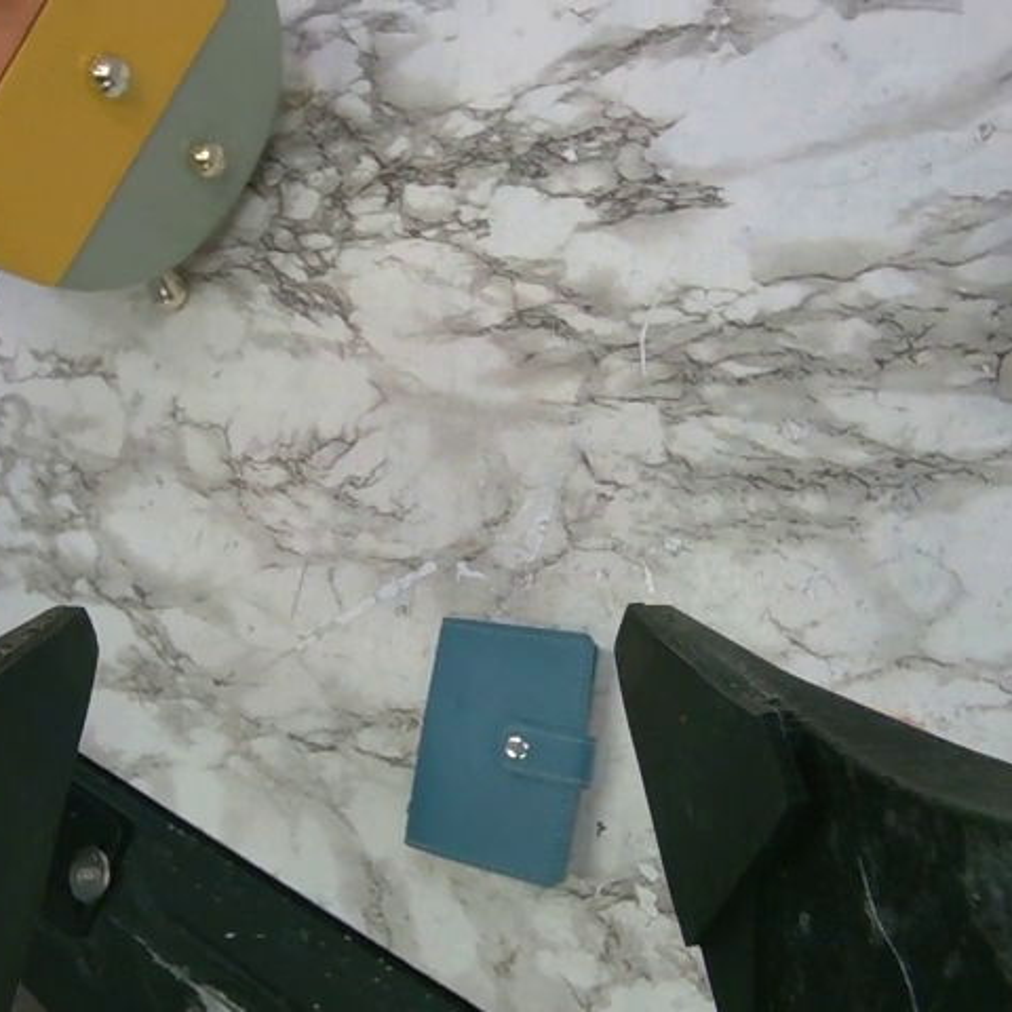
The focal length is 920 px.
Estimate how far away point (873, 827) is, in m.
0.07
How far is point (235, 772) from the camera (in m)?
0.48
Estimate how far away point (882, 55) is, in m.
0.40
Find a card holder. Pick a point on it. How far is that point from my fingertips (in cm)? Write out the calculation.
Where the fingertips would meet: pixel (356, 625), depth: about 14.9 cm
Card holder: pixel (507, 749), depth: about 38.8 cm
Ahead = object depth - fingertip depth = 38.8 - 14.9 = 23.9 cm
Right of the fingertips: about 5.3 cm
Down from the fingertips: about 8.2 cm
Total distance = sqrt(ahead^2 + right^2 + down^2) = sqrt(23.9^2 + 5.3^2 + 8.2^2) = 25.8 cm
